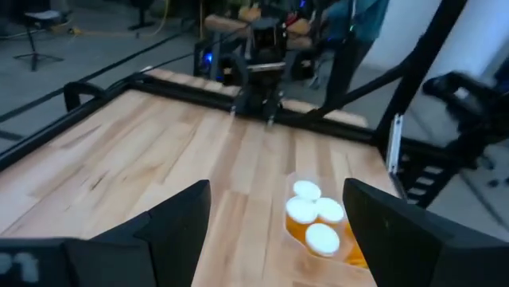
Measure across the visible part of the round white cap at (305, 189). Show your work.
Real size ≈ 4.5 cm
Edges: (294, 188), (320, 192)
Size in the image = √((320 - 294)² + (192 - 188)²) = 26 px
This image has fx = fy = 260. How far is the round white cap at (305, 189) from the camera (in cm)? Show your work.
Distance from the camera = focal length · real size / size in the image = 260 · 4.5 / 26 = 45.0 cm
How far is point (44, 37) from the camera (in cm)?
306.7
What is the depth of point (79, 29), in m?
3.473
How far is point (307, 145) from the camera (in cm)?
66.7
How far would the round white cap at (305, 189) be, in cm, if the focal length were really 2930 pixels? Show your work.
Distance from the camera = focal length · real size / size in the image = 2930 · 4.5 / 26 = 507.1 cm
